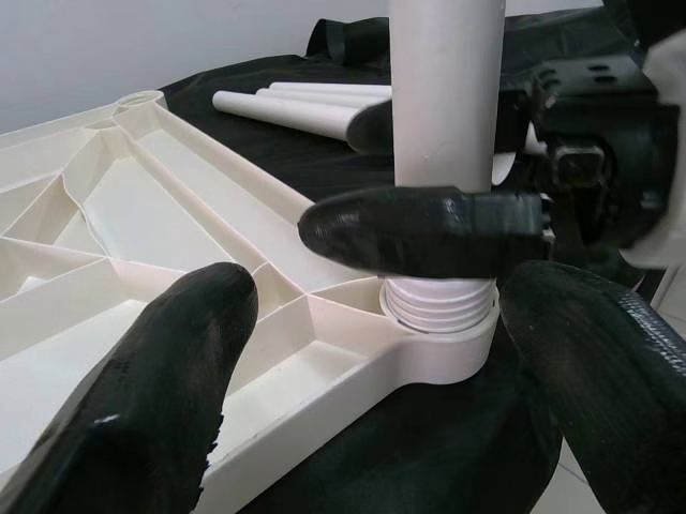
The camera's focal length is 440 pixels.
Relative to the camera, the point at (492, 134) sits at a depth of 15.0 centimetres.
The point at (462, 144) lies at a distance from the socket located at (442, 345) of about 8.5 centimetres.
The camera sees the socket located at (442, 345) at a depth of 18.5 centimetres.
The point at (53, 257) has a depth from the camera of 26.7 centimetres.
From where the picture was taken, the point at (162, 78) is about 58.6 centimetres away.
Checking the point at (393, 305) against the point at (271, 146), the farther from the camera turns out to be the point at (271, 146).
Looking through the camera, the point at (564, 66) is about 14.2 centimetres away.
